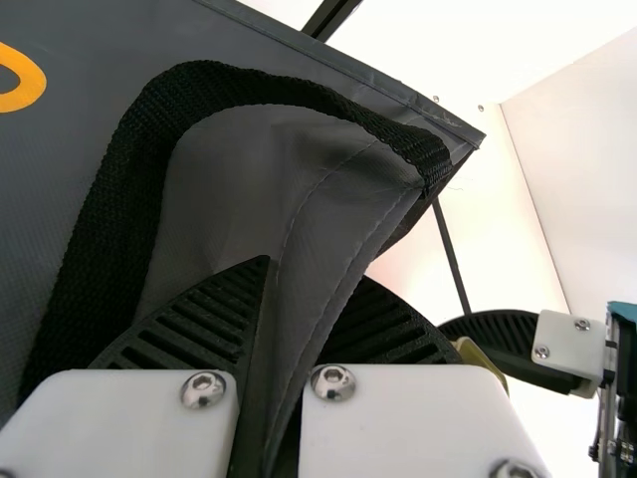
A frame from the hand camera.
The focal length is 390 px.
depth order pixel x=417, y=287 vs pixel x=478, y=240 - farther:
pixel x=478, y=240
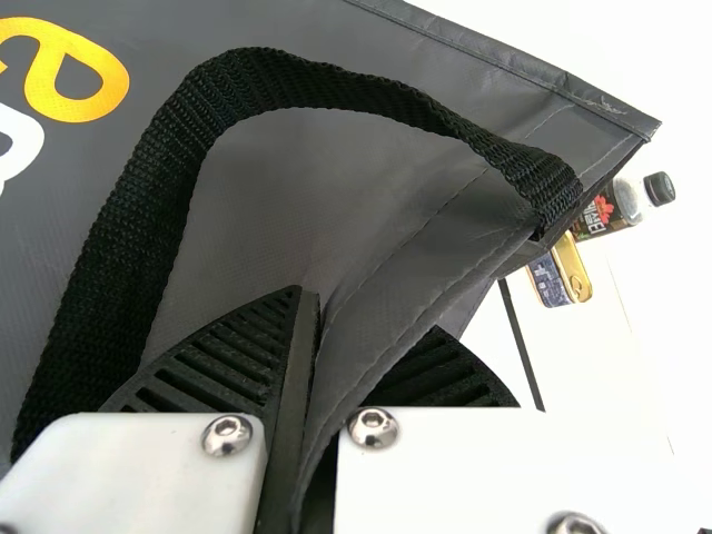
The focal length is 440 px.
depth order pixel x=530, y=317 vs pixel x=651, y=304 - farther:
pixel x=651, y=304
